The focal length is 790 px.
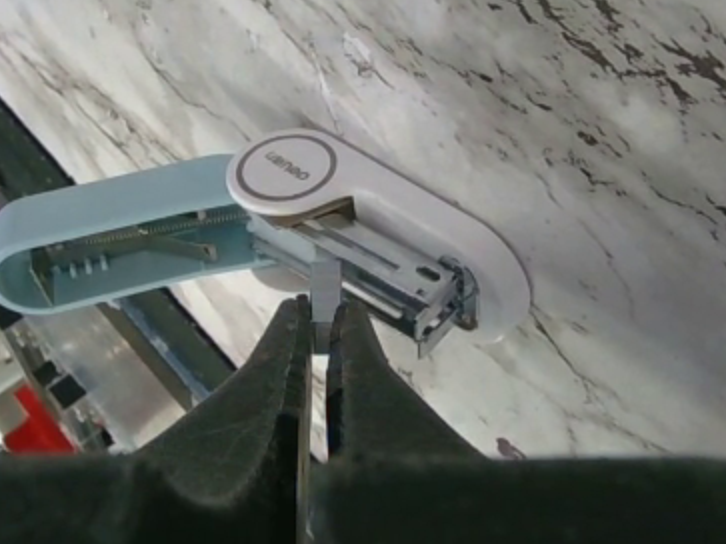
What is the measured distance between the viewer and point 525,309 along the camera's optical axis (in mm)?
153

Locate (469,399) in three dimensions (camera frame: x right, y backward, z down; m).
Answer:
(0.026, -0.196, 0.031)

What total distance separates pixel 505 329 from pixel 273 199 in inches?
2.10

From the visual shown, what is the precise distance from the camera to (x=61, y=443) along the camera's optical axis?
3.580 feet

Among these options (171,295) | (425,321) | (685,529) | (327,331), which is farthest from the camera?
(171,295)

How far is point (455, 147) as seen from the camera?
0.141 m

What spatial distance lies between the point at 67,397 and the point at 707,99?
841 mm

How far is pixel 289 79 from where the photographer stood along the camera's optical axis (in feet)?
0.553

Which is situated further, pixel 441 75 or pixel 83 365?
pixel 83 365

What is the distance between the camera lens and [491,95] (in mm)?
126

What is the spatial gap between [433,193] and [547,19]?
0.052 m

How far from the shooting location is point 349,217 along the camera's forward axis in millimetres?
161

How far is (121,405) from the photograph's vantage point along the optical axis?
0.693 metres

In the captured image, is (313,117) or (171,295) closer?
(313,117)

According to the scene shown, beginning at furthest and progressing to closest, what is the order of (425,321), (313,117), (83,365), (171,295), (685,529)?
(83,365), (171,295), (313,117), (425,321), (685,529)

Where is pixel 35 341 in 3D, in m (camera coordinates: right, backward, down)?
(-0.382, -0.920, 0.080)

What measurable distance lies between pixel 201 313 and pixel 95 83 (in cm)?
10.9

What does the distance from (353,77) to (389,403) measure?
0.077m

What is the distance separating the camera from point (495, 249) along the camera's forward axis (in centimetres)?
14.5

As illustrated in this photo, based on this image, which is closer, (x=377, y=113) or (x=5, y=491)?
(x=5, y=491)

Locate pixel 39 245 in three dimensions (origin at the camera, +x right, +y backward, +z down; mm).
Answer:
(-65, -157, -5)

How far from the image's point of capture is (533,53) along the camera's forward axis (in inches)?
4.48

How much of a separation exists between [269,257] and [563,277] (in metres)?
0.066
